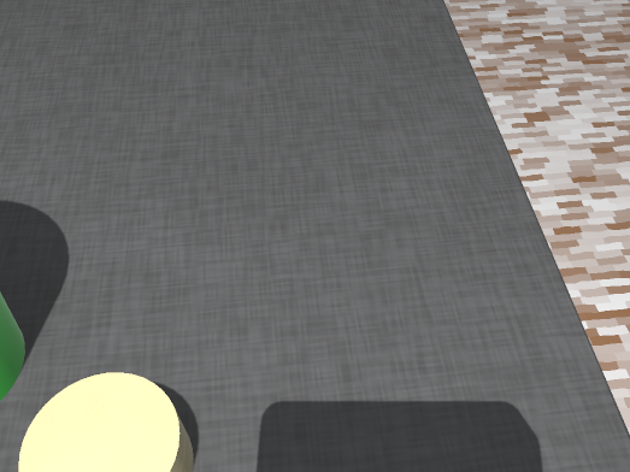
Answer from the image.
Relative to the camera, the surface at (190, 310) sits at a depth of 23 centimetres.
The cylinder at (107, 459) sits 17 centimetres from the camera.
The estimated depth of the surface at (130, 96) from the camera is 32 centimetres.
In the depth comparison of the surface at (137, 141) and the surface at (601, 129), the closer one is the surface at (137, 141).
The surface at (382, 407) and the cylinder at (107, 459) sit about 9 centimetres from each other.
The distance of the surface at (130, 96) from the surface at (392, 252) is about 17 centimetres.
